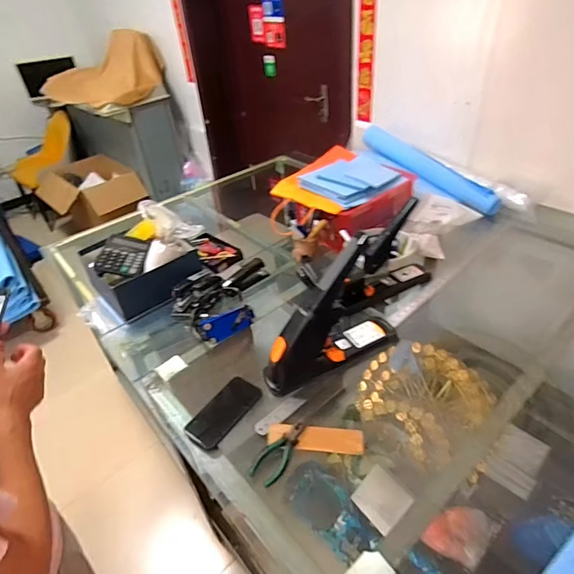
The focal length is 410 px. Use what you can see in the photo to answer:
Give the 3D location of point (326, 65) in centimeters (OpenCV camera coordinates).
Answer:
(23.6, -133.1, 246.0)

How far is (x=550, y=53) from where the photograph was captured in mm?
1328

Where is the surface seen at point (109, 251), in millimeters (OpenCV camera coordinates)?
(-502, -101, 1159)

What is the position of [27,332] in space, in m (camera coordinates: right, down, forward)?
(-1.514, 0.263, 2.388)

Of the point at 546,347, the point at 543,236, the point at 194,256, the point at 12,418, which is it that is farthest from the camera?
the point at 546,347

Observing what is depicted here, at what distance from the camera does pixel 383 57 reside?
71.53 inches

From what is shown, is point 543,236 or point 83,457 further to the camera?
point 83,457

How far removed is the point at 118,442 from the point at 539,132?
2.309 metres

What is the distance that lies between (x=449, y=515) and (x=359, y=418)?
0.436m

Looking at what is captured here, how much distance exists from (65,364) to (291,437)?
228.8 centimetres

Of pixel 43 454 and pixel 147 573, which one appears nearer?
pixel 147 573

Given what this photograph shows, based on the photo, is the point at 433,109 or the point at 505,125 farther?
the point at 433,109

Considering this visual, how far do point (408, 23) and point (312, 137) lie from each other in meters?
1.128

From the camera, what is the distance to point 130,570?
58.80 inches

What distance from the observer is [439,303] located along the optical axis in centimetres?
195.3

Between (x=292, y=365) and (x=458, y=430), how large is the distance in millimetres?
1028

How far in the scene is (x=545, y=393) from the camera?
170.3cm

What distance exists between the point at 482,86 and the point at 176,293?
1.323 metres

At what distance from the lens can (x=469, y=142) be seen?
1651 mm

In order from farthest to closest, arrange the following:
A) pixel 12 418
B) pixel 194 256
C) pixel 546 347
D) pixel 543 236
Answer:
pixel 546 347
pixel 543 236
pixel 194 256
pixel 12 418

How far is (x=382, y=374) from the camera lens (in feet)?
5.728

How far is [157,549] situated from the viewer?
1542 mm

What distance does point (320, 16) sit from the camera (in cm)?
233.7
